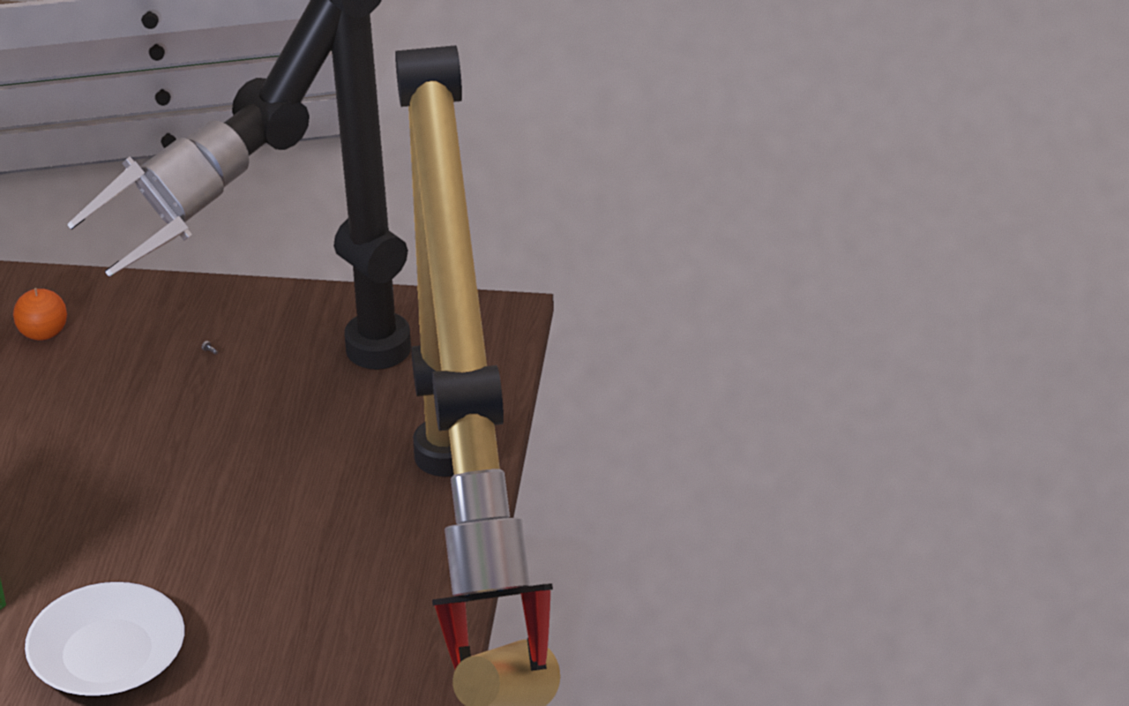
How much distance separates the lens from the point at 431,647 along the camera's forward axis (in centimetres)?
263.6

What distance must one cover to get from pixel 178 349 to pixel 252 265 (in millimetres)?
1200

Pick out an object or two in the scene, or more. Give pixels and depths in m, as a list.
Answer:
- plate (104, 638): 2.647 m

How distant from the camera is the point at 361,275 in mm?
2925

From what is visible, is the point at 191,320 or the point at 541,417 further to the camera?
the point at 541,417

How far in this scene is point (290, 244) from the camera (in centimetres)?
426.1

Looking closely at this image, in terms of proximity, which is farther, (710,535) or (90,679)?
(710,535)

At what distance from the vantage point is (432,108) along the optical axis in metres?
2.45

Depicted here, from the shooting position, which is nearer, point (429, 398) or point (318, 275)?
point (429, 398)

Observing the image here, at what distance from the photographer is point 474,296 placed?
2.39 metres

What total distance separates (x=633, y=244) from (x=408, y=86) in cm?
181.2

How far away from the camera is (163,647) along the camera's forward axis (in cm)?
262.6

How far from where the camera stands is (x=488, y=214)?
4.32 meters

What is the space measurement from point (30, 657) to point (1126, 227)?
2.30m

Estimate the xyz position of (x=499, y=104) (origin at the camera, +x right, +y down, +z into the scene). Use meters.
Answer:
(-0.117, -0.450, 4.585)

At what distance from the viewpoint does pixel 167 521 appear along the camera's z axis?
2793 millimetres

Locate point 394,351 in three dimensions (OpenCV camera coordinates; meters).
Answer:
(-0.200, -0.002, 2.979)

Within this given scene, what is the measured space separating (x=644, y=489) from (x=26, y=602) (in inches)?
50.41
